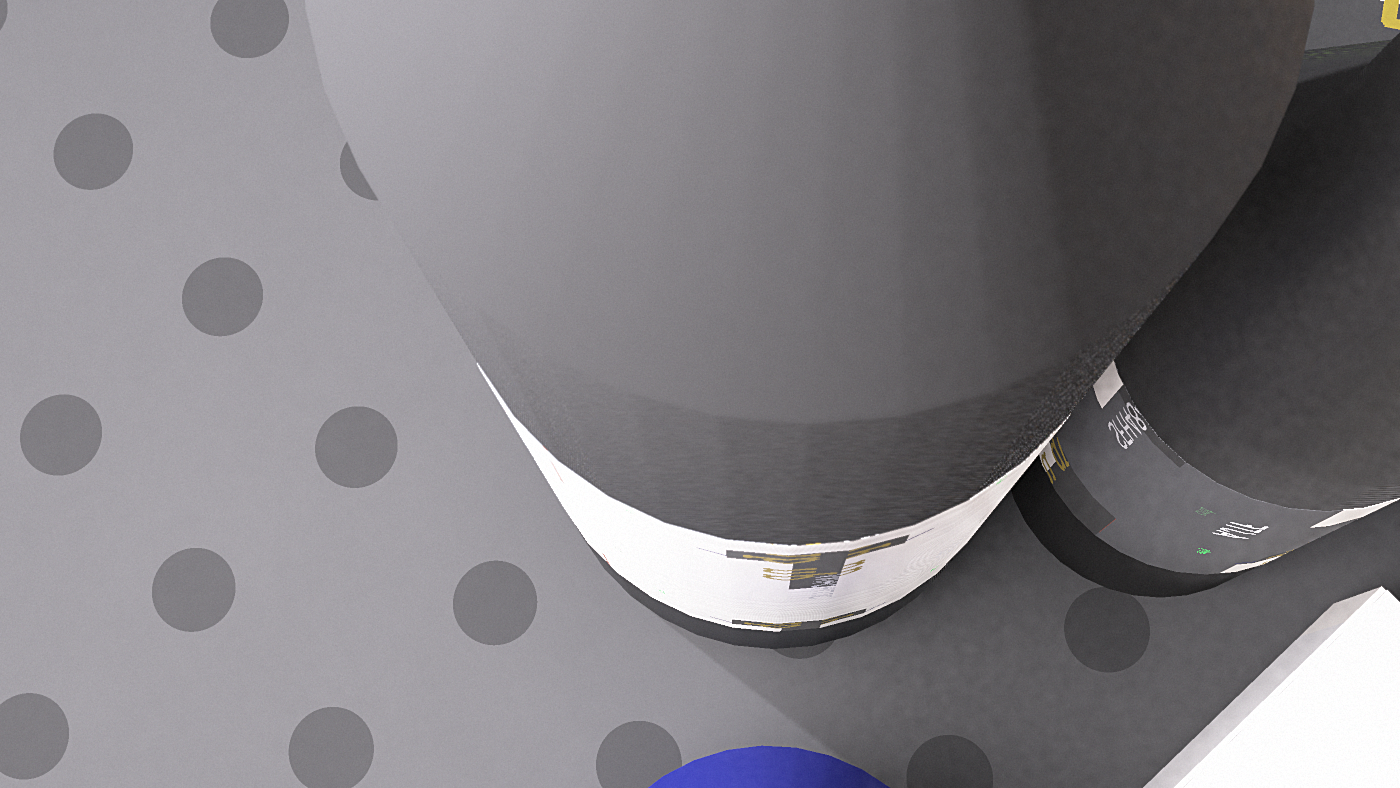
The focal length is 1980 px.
Report the depth value at pixel x=601, y=440.
[A] 19.8 centimeters
[B] 9.2 centimeters
[A]
How far does pixel x=291, y=4 lie from the point of view of this shot?
[A] 61.9 centimeters
[B] 42.1 centimeters
[B]
Farther one, pixel x=888, y=63 or pixel x=48, y=695?
[A] pixel x=48, y=695
[B] pixel x=888, y=63
[A]
What's the distance from my viewpoint to pixel x=844, y=752?
[A] 82.3 centimeters
[B] 38.6 centimeters
[B]
Determine whether pixel x=584, y=743 is positioned at a distance of less than 80 centimeters from the camera.
[A] Yes
[B] No
[A]
Along the viewing direction, how far away is pixel x=339, y=12?
[A] 16.4 centimeters
[B] 8.6 centimeters
[A]
